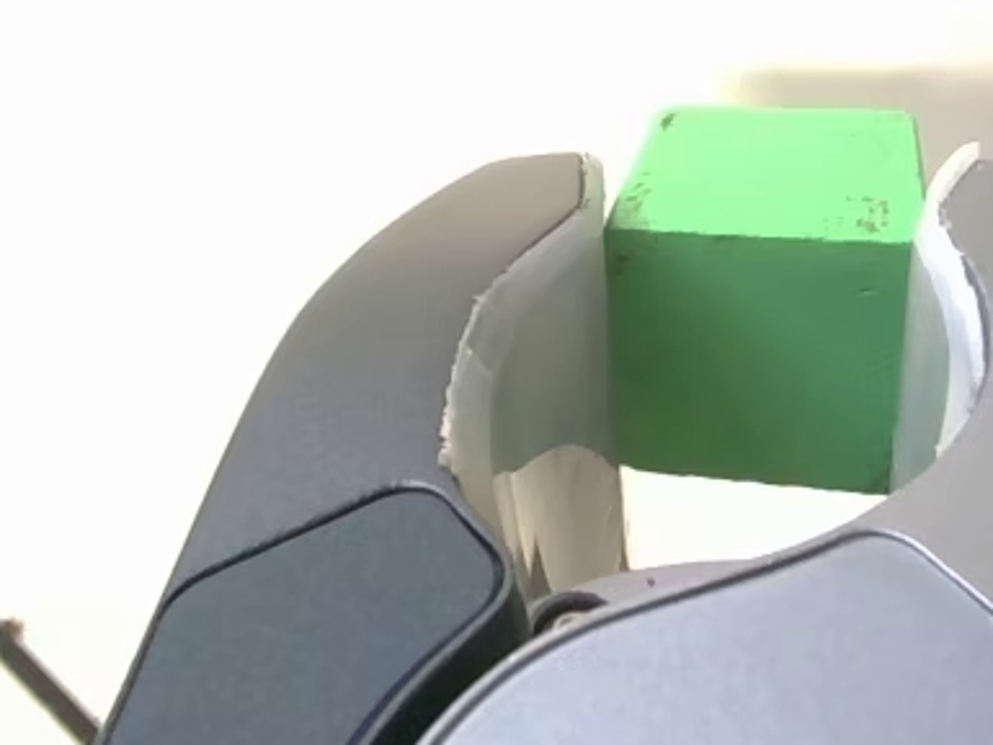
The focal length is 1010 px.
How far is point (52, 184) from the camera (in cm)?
23.8
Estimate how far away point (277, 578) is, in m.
0.069
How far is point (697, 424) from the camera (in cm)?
12.1
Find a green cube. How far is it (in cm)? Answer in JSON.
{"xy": [762, 225], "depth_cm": 11.2}
